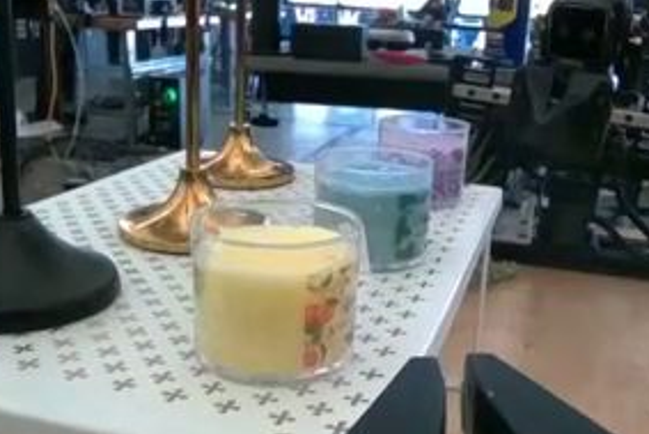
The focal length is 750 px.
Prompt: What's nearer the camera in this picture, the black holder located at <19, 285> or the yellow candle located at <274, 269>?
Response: The yellow candle.

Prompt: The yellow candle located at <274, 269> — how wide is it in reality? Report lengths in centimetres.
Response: 4.5 centimetres.

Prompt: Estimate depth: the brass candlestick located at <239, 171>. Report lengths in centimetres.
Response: 42.4 centimetres.

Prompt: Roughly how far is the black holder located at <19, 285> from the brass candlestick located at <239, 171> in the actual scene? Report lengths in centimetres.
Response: 19.7 centimetres.

